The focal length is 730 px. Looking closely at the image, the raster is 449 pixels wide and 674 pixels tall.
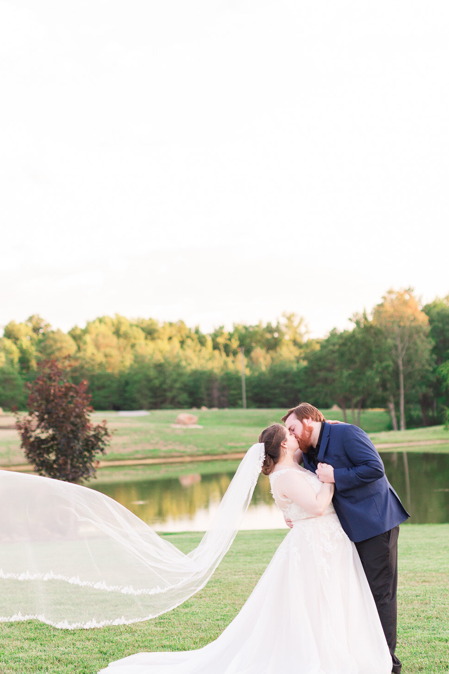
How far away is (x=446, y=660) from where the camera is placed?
546cm

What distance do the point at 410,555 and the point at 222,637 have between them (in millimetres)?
6720

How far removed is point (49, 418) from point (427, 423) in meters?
52.0

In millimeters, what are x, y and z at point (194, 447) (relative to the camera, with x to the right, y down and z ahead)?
(-1791, 6679, 44136)

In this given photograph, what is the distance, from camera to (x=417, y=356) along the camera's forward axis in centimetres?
5714

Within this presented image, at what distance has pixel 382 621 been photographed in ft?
17.6

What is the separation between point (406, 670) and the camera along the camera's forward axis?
5257mm

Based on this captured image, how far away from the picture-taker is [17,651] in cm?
593

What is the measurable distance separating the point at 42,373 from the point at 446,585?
12382mm

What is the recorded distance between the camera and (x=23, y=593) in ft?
19.1

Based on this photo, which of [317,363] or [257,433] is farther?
[317,363]

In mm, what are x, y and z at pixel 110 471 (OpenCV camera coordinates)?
(-5662, 6649, 36018)

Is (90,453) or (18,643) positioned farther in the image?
(90,453)

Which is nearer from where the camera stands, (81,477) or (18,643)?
(18,643)

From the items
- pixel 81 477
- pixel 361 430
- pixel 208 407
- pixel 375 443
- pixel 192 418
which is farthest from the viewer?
pixel 208 407

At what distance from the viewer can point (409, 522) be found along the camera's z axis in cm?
1895

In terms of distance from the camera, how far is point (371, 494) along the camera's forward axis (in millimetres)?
5392

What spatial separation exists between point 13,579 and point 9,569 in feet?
0.43

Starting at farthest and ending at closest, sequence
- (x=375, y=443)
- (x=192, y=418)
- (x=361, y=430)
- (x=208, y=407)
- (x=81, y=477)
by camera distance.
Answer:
(x=208, y=407)
(x=192, y=418)
(x=375, y=443)
(x=81, y=477)
(x=361, y=430)

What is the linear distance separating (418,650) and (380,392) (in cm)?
5160

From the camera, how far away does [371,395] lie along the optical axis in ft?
187

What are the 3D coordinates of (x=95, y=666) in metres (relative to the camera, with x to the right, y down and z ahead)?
(-0.97, 2.48, 5.50)

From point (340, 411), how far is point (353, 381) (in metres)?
14.7
